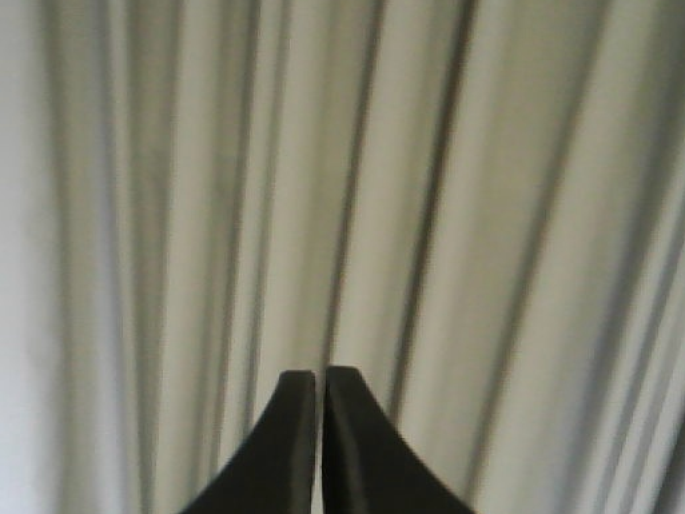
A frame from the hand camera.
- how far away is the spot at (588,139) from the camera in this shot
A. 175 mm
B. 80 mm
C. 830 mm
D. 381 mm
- C.
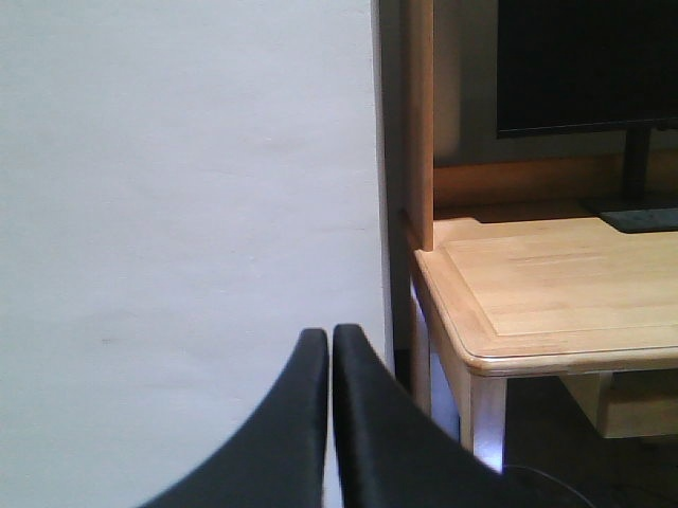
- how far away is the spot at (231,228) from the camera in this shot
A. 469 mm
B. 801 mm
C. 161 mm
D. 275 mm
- B.
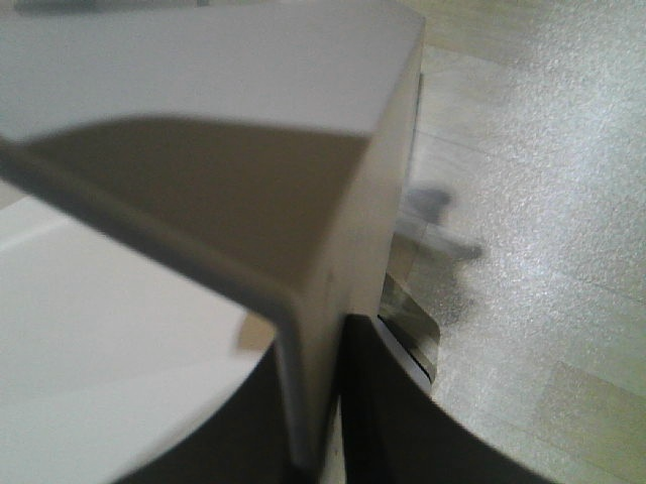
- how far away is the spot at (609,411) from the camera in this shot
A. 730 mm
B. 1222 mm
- A.
